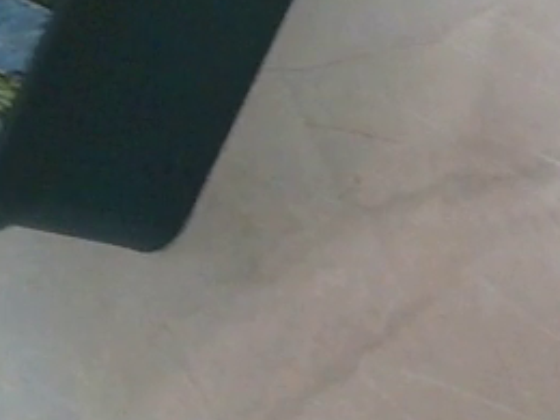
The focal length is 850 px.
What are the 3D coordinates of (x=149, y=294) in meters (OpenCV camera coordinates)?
(-0.035, 0.023, 0.242)

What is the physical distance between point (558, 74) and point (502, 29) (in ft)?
0.06

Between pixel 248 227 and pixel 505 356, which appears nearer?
pixel 505 356

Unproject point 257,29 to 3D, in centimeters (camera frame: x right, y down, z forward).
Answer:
(-0.5, -4.7, 22.9)

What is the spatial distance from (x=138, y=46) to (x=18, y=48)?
0.03 m

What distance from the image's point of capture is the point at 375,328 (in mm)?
212

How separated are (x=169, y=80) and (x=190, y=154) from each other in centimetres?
2.6

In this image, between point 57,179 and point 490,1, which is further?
point 490,1

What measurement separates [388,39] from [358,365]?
0.279 feet

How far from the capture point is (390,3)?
0.23 m

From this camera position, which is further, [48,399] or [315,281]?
[48,399]

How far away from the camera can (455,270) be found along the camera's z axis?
205 mm

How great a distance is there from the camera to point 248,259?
0.23 meters

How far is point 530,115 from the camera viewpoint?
20.3 centimetres

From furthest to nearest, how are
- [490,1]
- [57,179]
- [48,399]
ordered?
[48,399], [490,1], [57,179]

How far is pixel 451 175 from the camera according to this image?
0.688ft

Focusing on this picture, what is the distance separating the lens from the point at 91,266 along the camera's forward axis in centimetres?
25.2

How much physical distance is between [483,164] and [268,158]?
0.06 metres

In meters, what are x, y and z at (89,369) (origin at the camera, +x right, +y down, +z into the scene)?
(-0.052, 0.045, 0.247)

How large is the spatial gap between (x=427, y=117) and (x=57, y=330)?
122 millimetres

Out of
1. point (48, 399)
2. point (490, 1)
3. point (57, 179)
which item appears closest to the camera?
point (57, 179)

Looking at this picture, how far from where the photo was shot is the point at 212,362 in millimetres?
231

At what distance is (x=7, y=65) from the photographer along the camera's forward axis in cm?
17.5
